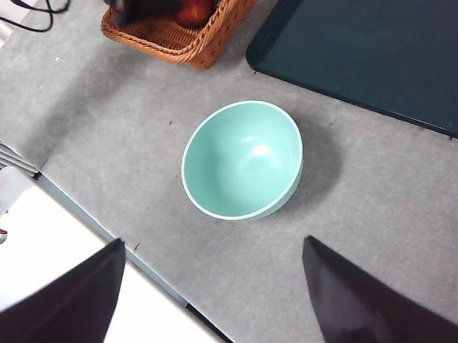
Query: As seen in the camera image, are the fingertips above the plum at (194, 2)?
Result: No.
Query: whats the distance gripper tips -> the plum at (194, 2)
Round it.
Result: The gap is 40 cm.
